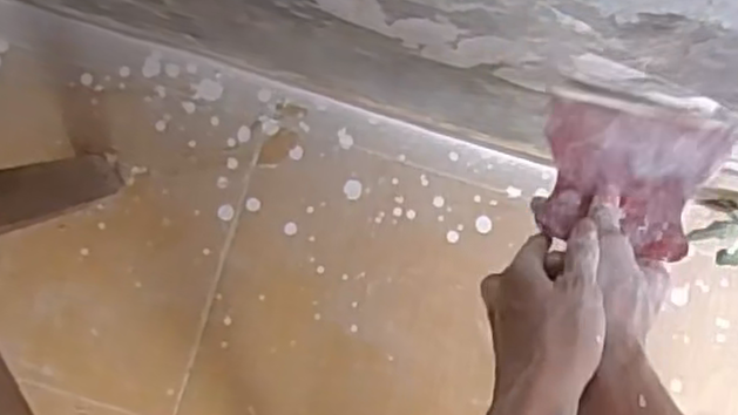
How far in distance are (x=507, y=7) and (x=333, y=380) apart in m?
0.69

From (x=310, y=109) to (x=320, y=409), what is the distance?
376 mm

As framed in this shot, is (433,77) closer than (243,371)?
Yes

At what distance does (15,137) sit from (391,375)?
56.6 cm

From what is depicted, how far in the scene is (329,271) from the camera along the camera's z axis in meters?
1.05

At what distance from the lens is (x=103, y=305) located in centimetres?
105.6

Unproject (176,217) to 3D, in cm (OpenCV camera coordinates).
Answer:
(-23.9, 1.2, 106.4)

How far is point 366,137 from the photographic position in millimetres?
1045

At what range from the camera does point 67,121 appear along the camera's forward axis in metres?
1.09

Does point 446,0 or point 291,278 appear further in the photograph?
point 291,278

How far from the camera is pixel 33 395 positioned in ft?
3.44

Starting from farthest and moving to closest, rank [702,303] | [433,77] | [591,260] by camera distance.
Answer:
1. [702,303]
2. [433,77]
3. [591,260]

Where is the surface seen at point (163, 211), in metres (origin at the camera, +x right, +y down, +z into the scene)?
(-0.256, 0.005, 1.066)

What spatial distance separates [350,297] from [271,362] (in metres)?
0.13

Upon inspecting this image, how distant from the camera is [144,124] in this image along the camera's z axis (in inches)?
42.19

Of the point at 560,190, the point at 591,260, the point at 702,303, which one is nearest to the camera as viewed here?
the point at 591,260

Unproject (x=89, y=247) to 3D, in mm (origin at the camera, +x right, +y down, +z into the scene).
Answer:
(-344, 50, 1060)

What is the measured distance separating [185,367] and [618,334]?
728 millimetres

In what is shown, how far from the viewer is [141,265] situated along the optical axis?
1.06m

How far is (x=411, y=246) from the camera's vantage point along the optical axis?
3.425 ft

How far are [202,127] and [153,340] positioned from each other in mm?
272

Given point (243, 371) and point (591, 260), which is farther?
point (243, 371)

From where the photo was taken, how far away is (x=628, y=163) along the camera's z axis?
534 millimetres
